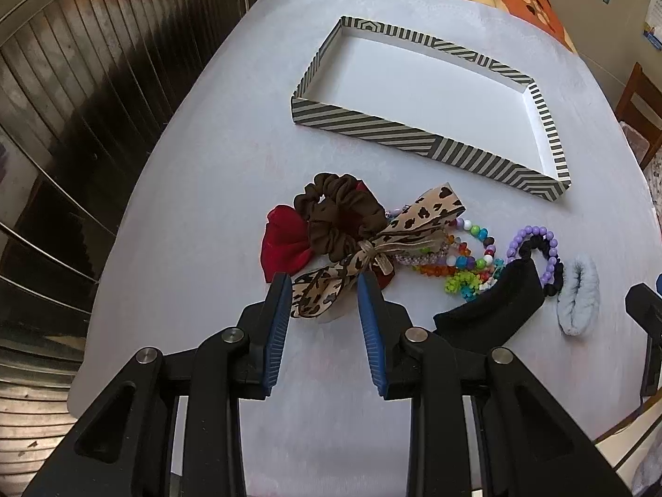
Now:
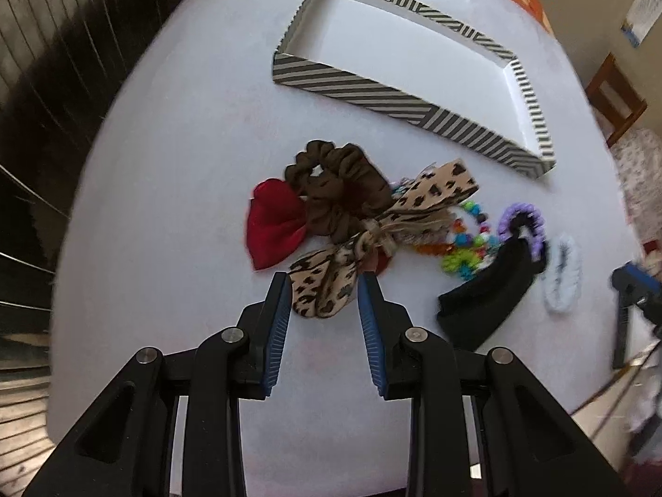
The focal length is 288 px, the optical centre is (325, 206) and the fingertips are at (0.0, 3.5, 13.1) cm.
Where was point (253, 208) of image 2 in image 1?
[267, 231]
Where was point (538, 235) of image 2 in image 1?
[551, 257]
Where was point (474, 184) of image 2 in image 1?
[460, 205]
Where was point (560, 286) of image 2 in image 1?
[574, 308]
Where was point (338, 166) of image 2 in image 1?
[336, 194]
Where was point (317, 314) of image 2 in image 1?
[302, 314]
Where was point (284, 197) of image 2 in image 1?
[293, 221]
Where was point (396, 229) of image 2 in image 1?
[390, 249]
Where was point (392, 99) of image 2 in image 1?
[400, 133]
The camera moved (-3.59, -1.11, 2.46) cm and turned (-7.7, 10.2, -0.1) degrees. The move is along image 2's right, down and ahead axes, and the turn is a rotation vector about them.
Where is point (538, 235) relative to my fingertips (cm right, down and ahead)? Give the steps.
Match in image 1: (551, 257)
Lens distortion: too large to triangulate
Depth by eye ≈ 24.2 cm
Right of the camera ≈ 22.3 cm
Down from the camera ≈ 3.1 cm
From the fingertips = (right, down, depth) - fingertips = (22.3, 3.1, 24.2) - (0.0, 3.5, 13.1) = (22.3, -0.4, 11.1) cm
Would closing now pinch that exact spot? no
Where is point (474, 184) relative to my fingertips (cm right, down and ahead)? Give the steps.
Match in image 1: (460, 205)
Lens distortion: significant, but it mostly cancels in the depth
Corrected for the turn = (460, 205) rotated by (7.7, -10.2, 0.1) degrees = (403, 167)
Disparity in x = 403 - 474 = -71 px
Pixels from centre = 403 - 325 = 78 px
Depth = (focal length * move right - pixels from centre * move ahead) / disparity = (288 * (-3.59) - 78 * 2.46) / (-71) = (-1033.92 - 191.88) / (-71) = -1225.8 / (-71) = 17.3 cm
Right of the camera ≈ 9.9 cm
Down from the camera ≈ -1.5 cm
From the fingertips = (right, down, depth) - fingertips = (9.9, -1.5, 17.3) - (0.0, 3.5, 13.1) = (9.9, -5.0, 4.2) cm
Would closing now pinch that exact spot? no
